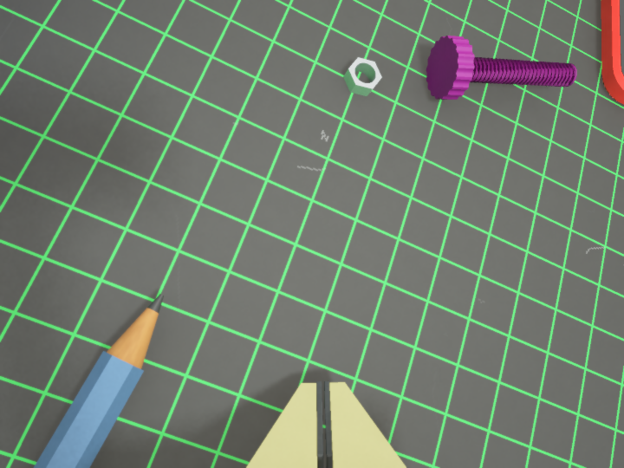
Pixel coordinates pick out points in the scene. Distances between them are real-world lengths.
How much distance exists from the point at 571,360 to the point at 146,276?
13.0 cm

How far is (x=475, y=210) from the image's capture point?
168 mm

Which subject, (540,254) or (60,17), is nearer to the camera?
(60,17)

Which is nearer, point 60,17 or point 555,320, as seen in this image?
point 60,17

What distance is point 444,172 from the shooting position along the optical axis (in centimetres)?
16.8

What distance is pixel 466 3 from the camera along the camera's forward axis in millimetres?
188

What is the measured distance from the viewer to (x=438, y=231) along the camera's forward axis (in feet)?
0.533

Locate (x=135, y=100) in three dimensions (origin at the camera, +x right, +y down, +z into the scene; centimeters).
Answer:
(-4.8, -3.7, 14.5)

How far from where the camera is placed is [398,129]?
16.7cm

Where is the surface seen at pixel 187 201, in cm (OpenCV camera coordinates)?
(-3.4, -0.9, 14.3)

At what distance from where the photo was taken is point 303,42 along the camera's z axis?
165 millimetres

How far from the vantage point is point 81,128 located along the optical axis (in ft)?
0.457

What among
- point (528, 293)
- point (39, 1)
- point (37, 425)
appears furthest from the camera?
point (528, 293)

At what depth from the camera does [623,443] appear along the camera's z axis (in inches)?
6.43

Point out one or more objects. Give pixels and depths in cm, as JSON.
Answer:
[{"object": "bolt", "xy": [461, 68], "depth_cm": 15.8}, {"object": "nut", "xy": [366, 69], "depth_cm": 16.7}]

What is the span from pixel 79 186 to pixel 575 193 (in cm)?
15.7

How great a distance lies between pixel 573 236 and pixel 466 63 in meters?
0.069

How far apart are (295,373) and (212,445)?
0.089ft
